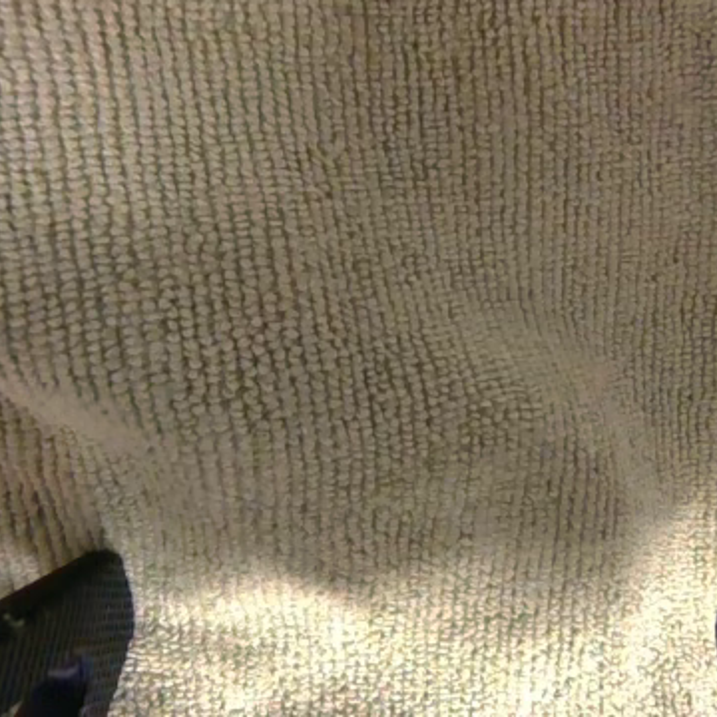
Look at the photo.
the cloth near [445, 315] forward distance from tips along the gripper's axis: 0.017 meters
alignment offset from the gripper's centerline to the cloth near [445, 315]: right: 0.005 meters, then up: 0.036 meters
